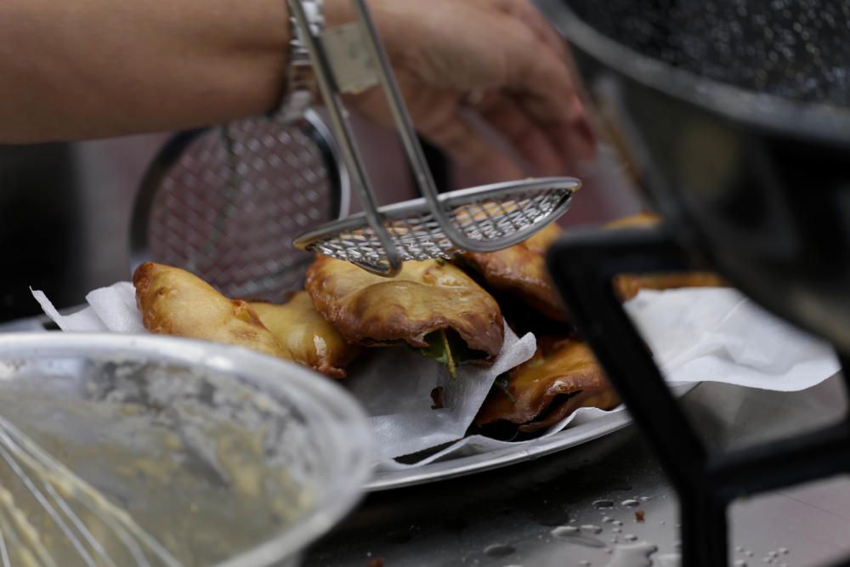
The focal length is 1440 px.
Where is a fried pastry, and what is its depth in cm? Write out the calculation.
Location: (405, 305)
Edges: (305, 286), (502, 322)
Span in the image = √((502 - 305)² + (322 - 286)²) = 200 px
Physical span ≈ 8.5 cm
Distance from the camera = focal length × physical span / span in the image = 1440 × 8.5 / 200 = 61.2 cm
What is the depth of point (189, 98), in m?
0.79
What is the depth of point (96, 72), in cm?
74.7
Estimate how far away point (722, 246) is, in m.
0.37
